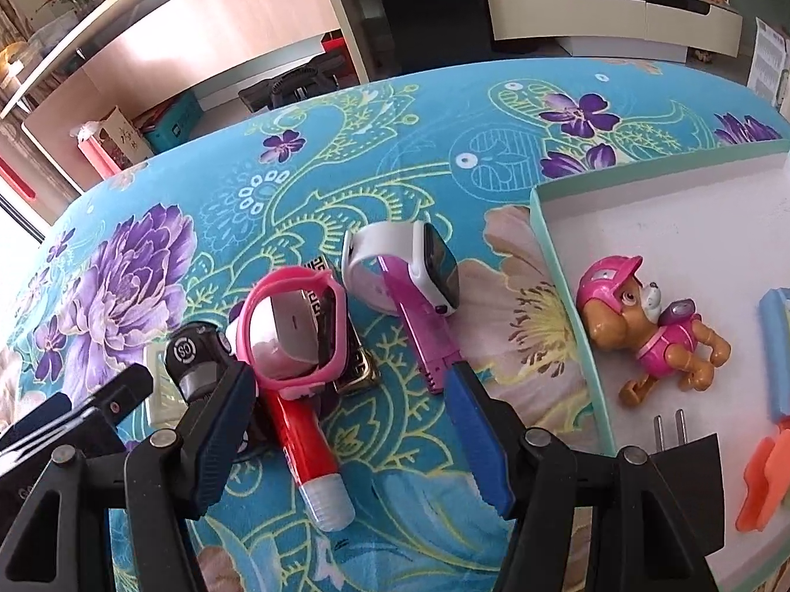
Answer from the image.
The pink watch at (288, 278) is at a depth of 164 millimetres.
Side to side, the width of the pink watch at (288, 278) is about 49 millimetres.
